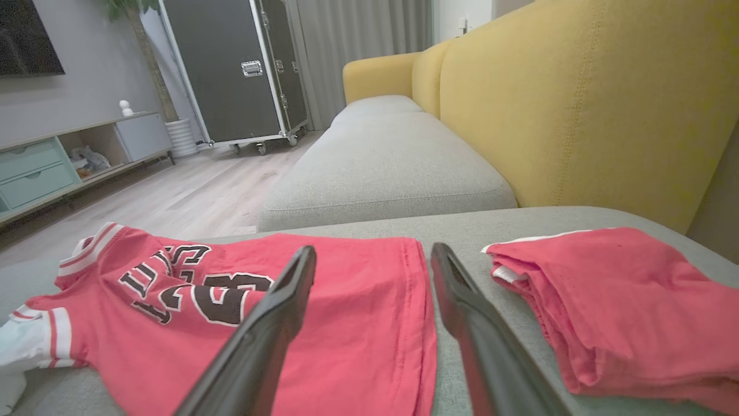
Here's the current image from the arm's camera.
[request] which is nearer, the surface at (239, 360) or the surface at (610, 182)
[reply] surface at (239, 360)
[request] Check: the surface at (150, 57) nearer than 120 centimeters to camera? (yes/no)
[reply] no
[request] Under 10 centimeters from the camera, the surface at (396, 335)? (yes/no)
[reply] no
[request] Say the depth of the surface at (187, 151). Give it in centimeters.
[reply] 295.9
[request] What's the straight distance from the surface at (192, 373) over to the surface at (187, 151) in centimeters?
[reply] 342.9
[request] Depth of the surface at (643, 177) from the viewer in centimeters?
[reply] 46.8
